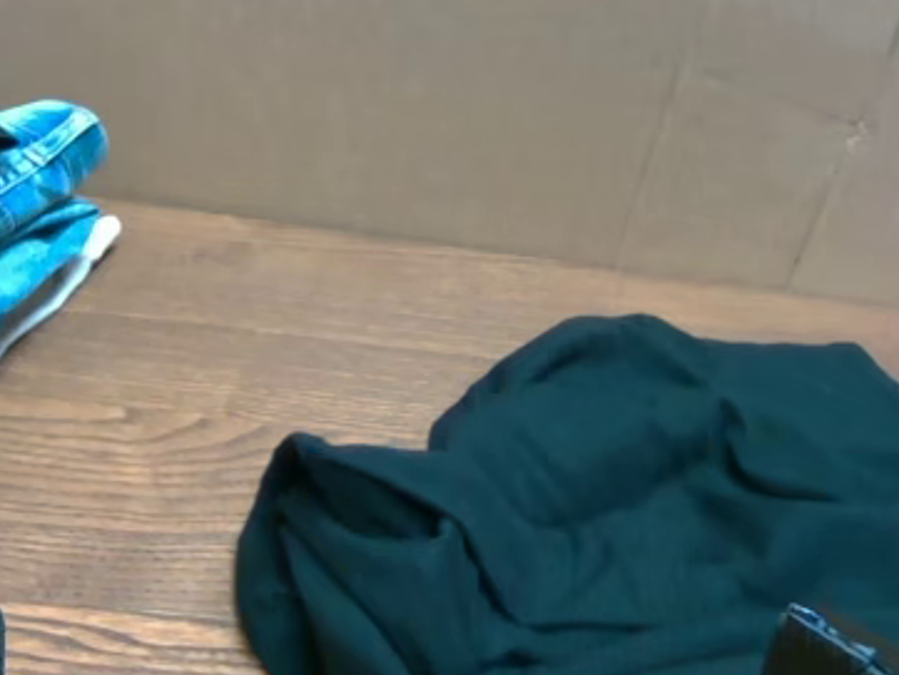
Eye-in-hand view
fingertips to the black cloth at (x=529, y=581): 24.2 centimetres
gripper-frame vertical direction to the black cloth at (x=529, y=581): down
